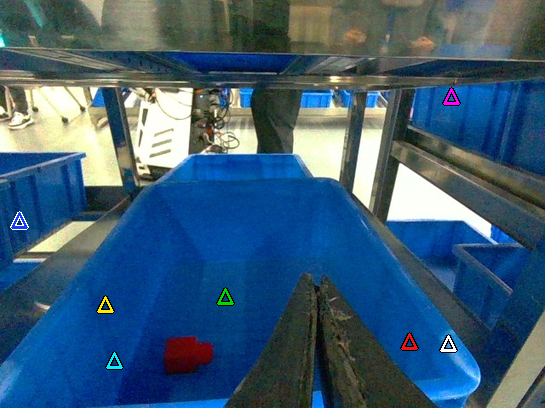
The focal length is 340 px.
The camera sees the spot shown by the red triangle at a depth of twelve inches.
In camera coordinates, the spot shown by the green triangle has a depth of twenty-two inches.
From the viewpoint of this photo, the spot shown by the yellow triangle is fourteen inches away.
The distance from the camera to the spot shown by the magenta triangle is thirty-two inches.
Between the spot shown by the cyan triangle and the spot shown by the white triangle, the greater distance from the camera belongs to the spot shown by the cyan triangle.
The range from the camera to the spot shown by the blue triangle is twenty-nine inches.
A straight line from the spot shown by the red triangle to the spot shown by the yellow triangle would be twelve inches long.
